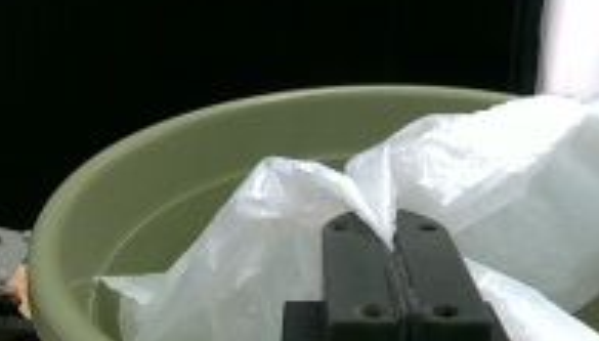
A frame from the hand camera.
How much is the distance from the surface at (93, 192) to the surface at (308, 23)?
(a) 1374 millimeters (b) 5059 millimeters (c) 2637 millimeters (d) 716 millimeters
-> (a) 1374 millimeters
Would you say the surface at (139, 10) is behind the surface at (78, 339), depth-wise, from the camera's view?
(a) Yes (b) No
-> (a) Yes
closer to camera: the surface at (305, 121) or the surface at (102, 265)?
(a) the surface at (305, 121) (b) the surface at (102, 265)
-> (b) the surface at (102, 265)
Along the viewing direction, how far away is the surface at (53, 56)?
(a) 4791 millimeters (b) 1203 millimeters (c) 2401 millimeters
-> (b) 1203 millimeters
